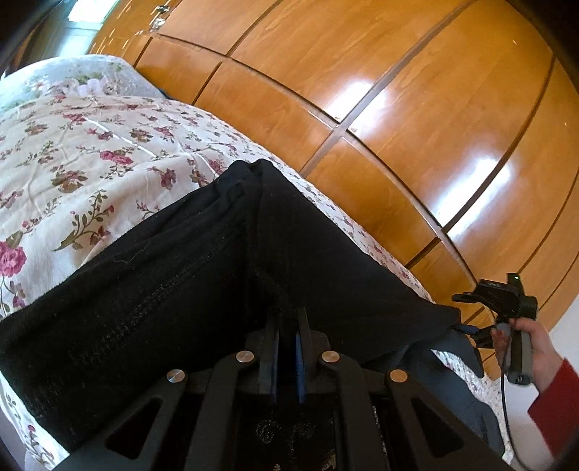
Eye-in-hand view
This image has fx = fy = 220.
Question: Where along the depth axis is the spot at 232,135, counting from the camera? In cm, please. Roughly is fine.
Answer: About 37 centimetres.

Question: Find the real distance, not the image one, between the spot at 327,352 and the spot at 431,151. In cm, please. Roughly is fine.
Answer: About 56 centimetres.

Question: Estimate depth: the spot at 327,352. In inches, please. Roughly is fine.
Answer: That's 3 inches.

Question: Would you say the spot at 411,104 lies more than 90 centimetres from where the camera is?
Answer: nope

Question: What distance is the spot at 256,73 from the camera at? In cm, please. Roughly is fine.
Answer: I'd estimate 42 centimetres.

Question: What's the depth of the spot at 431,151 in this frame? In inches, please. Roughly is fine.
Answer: Approximately 16 inches.

